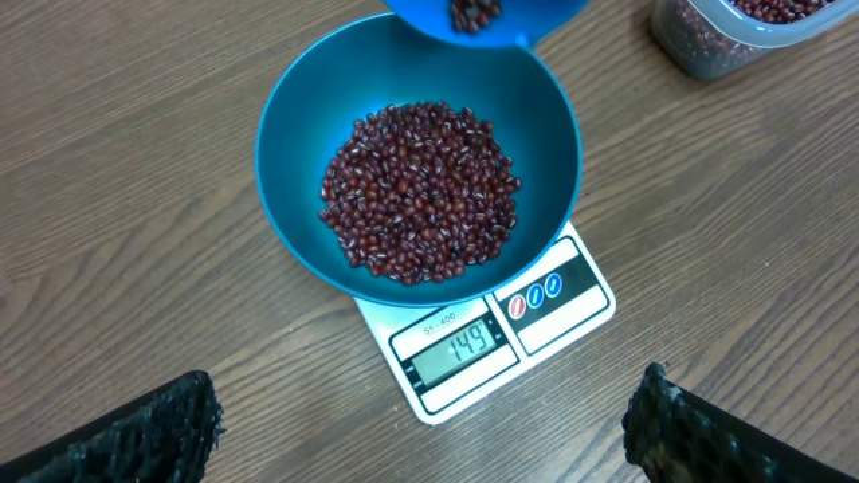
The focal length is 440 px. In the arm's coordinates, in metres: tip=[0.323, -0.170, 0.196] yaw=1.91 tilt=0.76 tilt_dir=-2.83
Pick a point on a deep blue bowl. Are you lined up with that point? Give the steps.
Deep blue bowl: pixel (377, 66)
Spot straight below the gripper: (420, 385)
Offset right in the picture ≈ -0.029 m
Offset up in the picture ≈ 0.191 m
Picture right, in the arm's axes = (cos(yaw), sin(yaw)) = (cos(1.91), sin(1.91)) = (-0.333, 0.943)
Picture up, in the arm's axes = (-sin(yaw), cos(yaw)) = (-0.943, -0.333)
Move = offset right × picture right + offset up × picture up = -0.029 × (-0.333, 0.943) + 0.191 × (-0.943, -0.333) = (-0.170, -0.091) m
New position = tip + move = (0.323, -0.170) + (-0.170, -0.091) = (0.153, -0.261) m
Length of the move = √((-0.170)² + (-0.091)²) = 0.193 m
Lined up (within 0.02 m)? 0.193 ≥ 0.02, so no
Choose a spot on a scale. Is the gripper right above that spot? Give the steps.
Scale: pixel (458, 348)
Spot straight below the gripper: (420, 385)
Offset right in the picture ≈ 0.024 m
Offset up in the picture ≈ 0.022 m
Picture right, in the arm's axes = (cos(yaw), sin(yaw)) = (cos(1.91), sin(1.91)) = (-0.333, 0.943)
Picture up, in the arm's axes = (-sin(yaw), cos(yaw)) = (-0.943, -0.333)
Move = offset right × picture right + offset up × picture up = 0.024 × (-0.333, 0.943) + 0.022 × (-0.943, -0.333) = (-0.029, 0.015) m
New position = tip + move = (0.323, -0.170) + (-0.029, 0.015) = (0.294, -0.155) m
Length of the move = √((-0.029)² + 0.015²) = 0.033 m
Lined up (within 0.02 m)? 0.033 ≥ 0.02, so no
